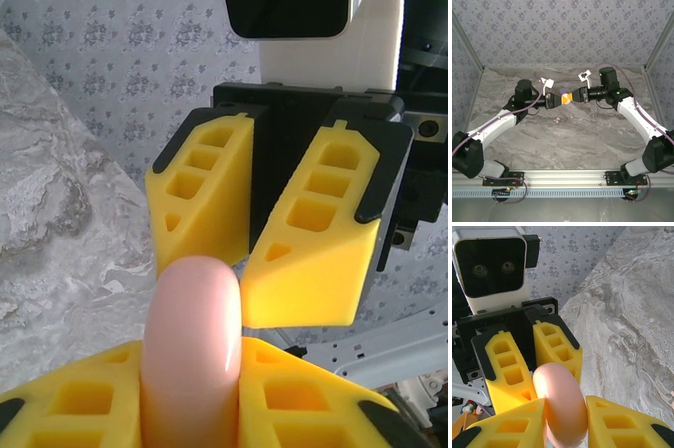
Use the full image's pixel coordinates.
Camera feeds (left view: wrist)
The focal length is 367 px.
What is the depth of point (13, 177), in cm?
45.6
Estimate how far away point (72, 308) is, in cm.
41.8
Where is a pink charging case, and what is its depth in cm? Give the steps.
Location: (193, 345)
Endpoints: (142, 351), (241, 351)
Size in pixels = 241 − 142 = 99 px
Real size ≈ 1.9 cm
Depth = focal length × real size ÷ size in pixels = 367 × 1.9 ÷ 99 = 7.0 cm
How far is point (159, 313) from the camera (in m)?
0.071
